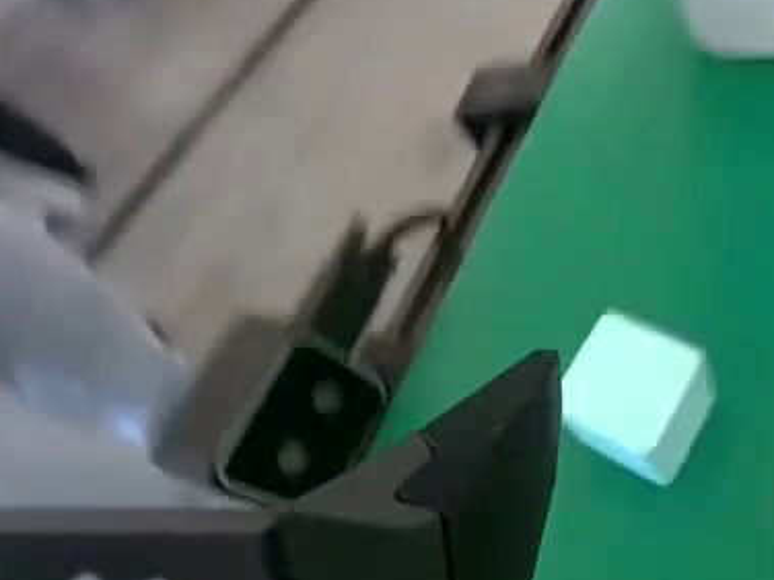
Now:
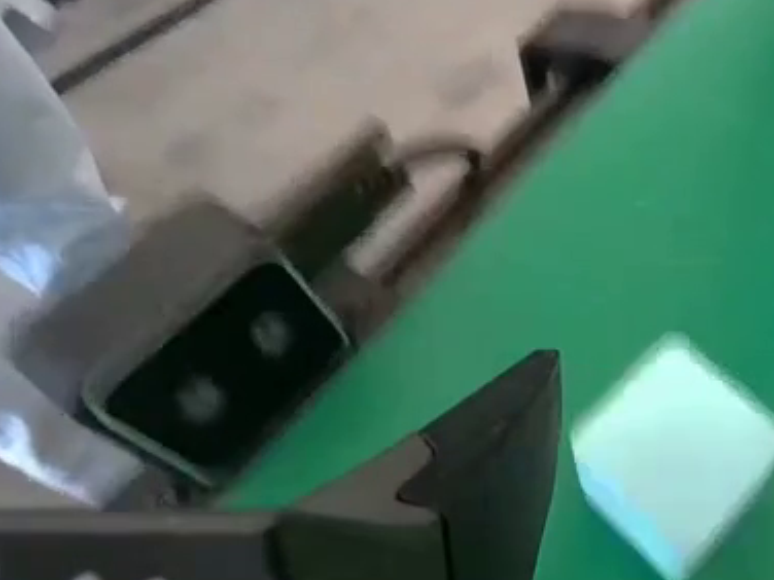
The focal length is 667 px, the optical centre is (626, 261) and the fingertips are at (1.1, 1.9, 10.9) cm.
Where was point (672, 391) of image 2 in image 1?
[614, 348]
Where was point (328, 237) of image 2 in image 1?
[349, 315]
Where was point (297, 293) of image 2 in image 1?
[331, 364]
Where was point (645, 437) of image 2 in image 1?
[601, 383]
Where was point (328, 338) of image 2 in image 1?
[368, 390]
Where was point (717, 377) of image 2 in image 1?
[646, 329]
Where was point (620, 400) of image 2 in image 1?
[578, 363]
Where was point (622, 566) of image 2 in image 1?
[619, 481]
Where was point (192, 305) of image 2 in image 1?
[263, 393]
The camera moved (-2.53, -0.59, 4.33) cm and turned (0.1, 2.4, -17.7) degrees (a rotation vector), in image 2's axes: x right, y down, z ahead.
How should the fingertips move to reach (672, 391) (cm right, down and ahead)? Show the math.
Match in image 1: (614, 348)
Lens distortion: small
Corrected for the turn = (614, 348) rotated by (-0.1, -2.4, 17.7) degrees = (560, 337)
Shift in x = 560 - 672 = -112 px
Pixels from centre = 560 - 626 = -66 px
Depth = (focal length × move right - pixels from centre × move ahead) / shift = (667 × (-2.53) - (-66) × 4.33) / (-112) = (-1687.51 - (-285.78)) / (-112) = -1401.73 / (-112) = 12.5 cm
Right of the camera = (x - centre x) × depth / focal length = (672 - 626) × 12.5 / 667 = 0.9 cm
Down from the camera = (y - centre y) × depth / focal length = (391 - 261) × 12.5 / 667 = 2.4 cm
Offset = (right, down, depth) - fingertips = (0.9, 2.4, 12.5) - (1.1, 1.9, 10.9) = (-0.2, 0.5, 1.6) cm
Between the fingers? maybe
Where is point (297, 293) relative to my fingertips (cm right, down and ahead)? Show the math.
Match in image 1: (331, 364)
Lens distortion: small
Corrected for the turn = (331, 364) rotated by (-0.1, -2.4, 17.7) degrees = (279, 266)
Shift in y = 266 - 293 = -27 px
Pixels from centre = 266 - 261 = 5 px
Depth = (focal length × move down - pixels from centre × move ahead) / shift = (667 × (-0.59) - 5 × 4.33) / (-27) = (-393.53 - 21.65) / (-27) = -415.18 / (-27) = 15.4 cm
Right of the camera = (x - centre x) × depth / focal length = (297 - 626) × 15.4 / 667 = -7.6 cm
Down from the camera = (y - centre y) × depth / focal length = (293 - 261) × 15.4 / 667 = 0.7 cm
Offset = (right, down, depth) - fingertips = (-7.6, 0.7, 15.4) - (1.1, 1.9, 10.9) = (-8.7, -1.2, 4.5) cm
Between the fingers? no
